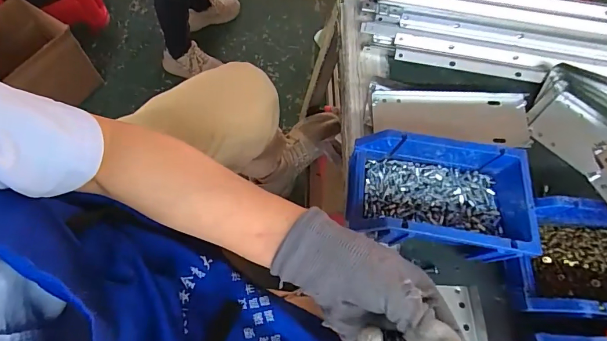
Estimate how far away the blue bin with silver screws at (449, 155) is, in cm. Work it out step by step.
Endpoints: (347, 183), (535, 210)
Physical size: about 19.2 cm
Apparent size = sqrt((535 - 347)^2 + (210 - 183)^2) = 190 px
Focal length: about 380 px
Distance = focal length * physical size / apparent size = 380 * 19.2 / 190 = 38.4 cm
